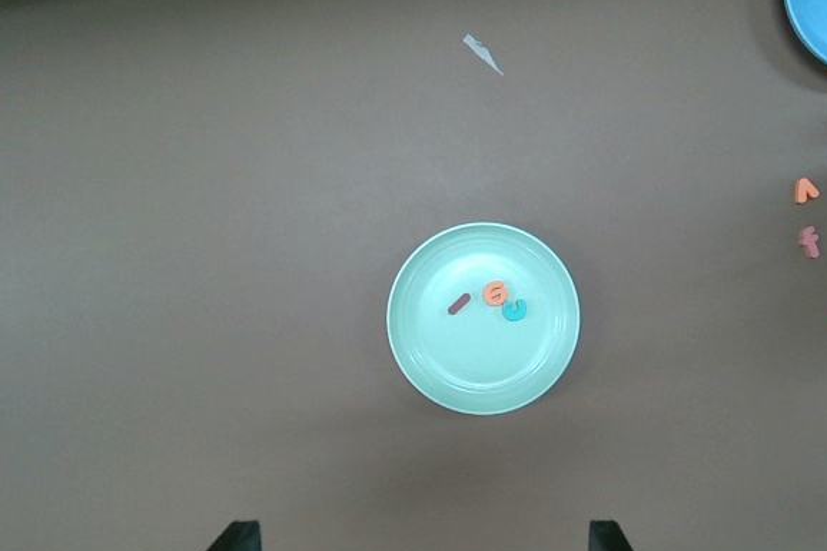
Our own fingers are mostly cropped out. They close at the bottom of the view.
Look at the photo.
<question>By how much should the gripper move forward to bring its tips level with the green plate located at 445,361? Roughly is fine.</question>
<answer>The green plate located at 445,361 is 17 in ahead.</answer>
